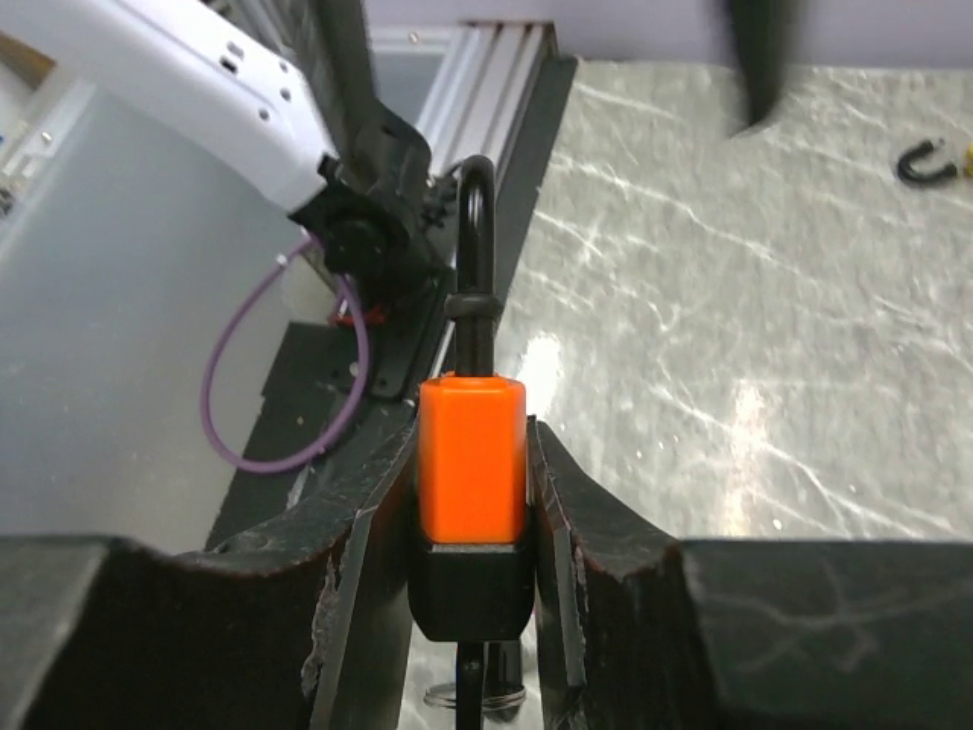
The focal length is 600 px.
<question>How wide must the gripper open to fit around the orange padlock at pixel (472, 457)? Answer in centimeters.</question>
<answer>approximately 1.8 cm</answer>
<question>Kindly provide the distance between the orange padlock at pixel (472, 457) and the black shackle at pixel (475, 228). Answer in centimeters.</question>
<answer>approximately 4.3 cm</answer>
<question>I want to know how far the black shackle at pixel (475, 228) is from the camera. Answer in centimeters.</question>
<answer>approximately 11.2 cm</answer>
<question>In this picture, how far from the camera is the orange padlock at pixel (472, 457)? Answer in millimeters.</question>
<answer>approximately 96 mm</answer>
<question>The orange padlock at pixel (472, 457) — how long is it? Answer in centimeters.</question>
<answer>approximately 2.7 cm</answer>
